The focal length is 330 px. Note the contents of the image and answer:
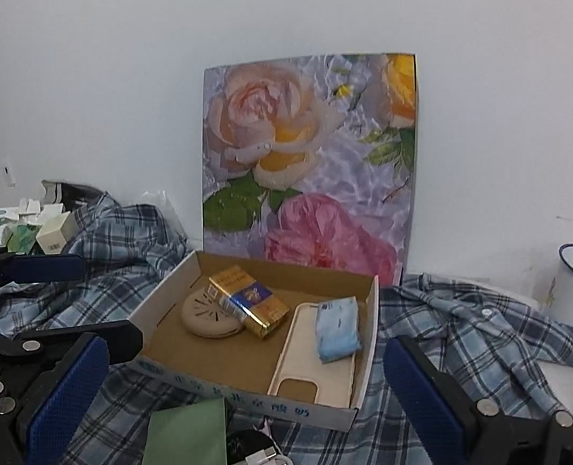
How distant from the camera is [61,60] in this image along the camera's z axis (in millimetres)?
516

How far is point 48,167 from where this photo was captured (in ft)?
2.166

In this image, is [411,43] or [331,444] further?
[411,43]

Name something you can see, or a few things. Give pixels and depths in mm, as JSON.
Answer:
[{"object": "green card", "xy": [186, 447], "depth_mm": 195}]

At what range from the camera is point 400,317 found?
1.106 feet

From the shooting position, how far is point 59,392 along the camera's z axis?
62 millimetres

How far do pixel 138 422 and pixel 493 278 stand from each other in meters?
0.482

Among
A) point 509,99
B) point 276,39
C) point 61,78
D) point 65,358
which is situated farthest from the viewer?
point 61,78

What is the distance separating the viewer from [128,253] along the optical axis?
0.452 metres

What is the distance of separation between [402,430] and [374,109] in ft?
1.063

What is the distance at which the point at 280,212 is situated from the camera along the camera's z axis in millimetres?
424

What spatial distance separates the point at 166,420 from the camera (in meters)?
0.224

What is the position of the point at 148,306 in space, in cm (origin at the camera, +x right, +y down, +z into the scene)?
(-14.8, 8.0, 32.7)

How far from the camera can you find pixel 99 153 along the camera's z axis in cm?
57.4

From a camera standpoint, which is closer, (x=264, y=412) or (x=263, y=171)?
(x=264, y=412)

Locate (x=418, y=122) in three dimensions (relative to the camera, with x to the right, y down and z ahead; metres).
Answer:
(0.168, -0.137, 0.372)

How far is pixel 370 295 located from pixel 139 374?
0.860 feet

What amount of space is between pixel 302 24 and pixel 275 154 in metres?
0.182
